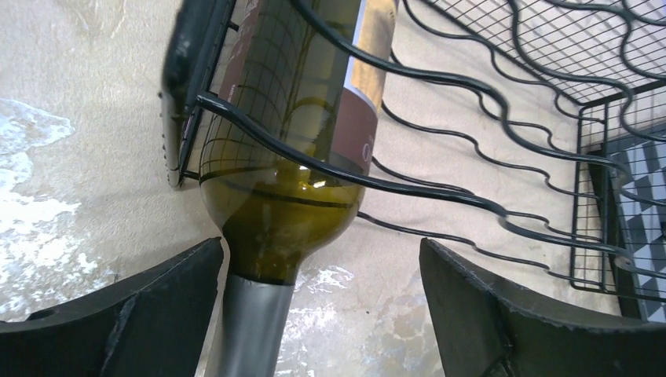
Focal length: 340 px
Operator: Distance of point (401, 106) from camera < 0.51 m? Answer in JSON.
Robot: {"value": true}
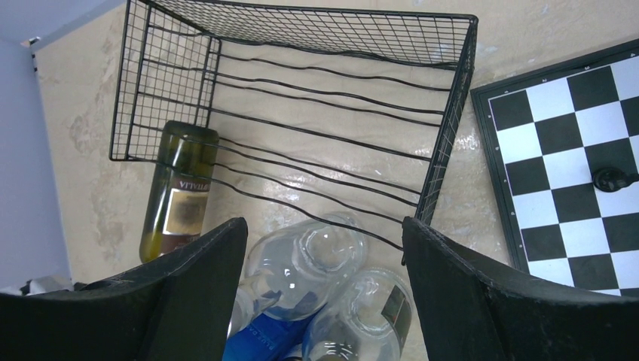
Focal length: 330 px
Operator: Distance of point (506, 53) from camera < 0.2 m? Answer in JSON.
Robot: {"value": false}
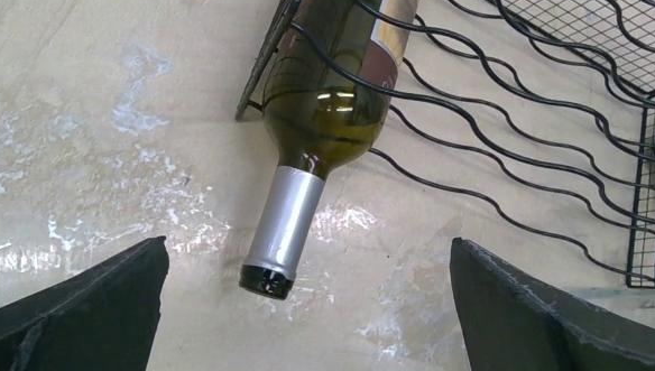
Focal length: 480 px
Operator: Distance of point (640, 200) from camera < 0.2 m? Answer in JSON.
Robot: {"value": false}
